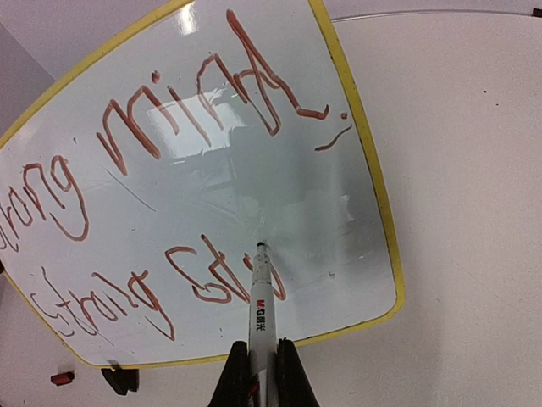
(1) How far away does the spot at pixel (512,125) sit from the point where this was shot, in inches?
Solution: 8.4 inches.
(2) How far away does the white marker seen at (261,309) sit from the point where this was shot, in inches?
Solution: 4.3 inches.
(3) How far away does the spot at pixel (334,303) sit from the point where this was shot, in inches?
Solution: 6.5 inches.
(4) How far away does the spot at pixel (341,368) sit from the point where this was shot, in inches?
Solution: 7.2 inches.
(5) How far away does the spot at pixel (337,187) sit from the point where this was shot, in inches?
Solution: 5.3 inches.
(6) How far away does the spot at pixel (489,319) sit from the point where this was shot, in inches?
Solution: 6.2 inches.
